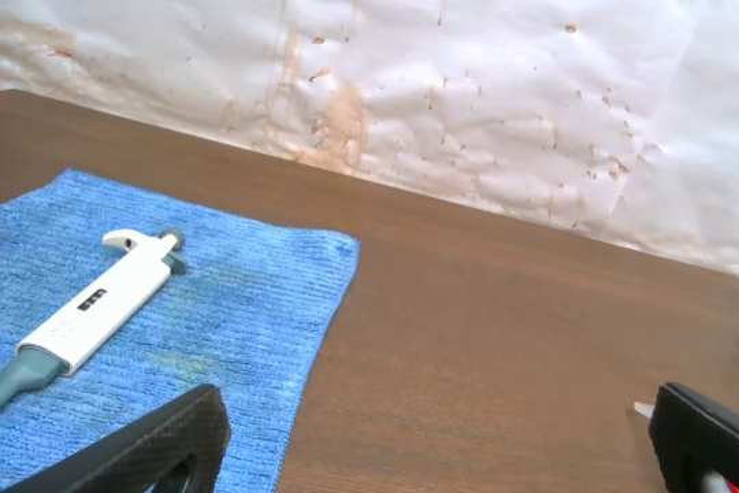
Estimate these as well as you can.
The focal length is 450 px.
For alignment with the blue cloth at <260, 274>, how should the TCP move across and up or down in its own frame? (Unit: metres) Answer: Left: 0.161 metres and down: 0.117 metres
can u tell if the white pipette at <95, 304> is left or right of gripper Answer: Left
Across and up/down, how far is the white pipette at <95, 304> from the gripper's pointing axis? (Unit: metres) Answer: Left: 0.223 metres and down: 0.084 metres
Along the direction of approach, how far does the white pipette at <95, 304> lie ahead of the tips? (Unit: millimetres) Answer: 150 millimetres
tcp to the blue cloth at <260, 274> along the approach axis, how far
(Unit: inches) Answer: 9.9 inches
